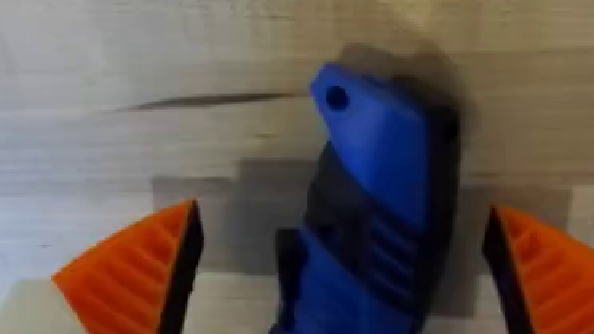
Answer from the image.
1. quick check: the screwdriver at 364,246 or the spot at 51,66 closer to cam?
The screwdriver at 364,246 is closer.
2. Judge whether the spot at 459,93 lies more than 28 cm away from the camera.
No.
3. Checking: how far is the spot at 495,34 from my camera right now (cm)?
18.3 cm, roughly.
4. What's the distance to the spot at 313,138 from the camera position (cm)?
I'd say 20.4 cm.
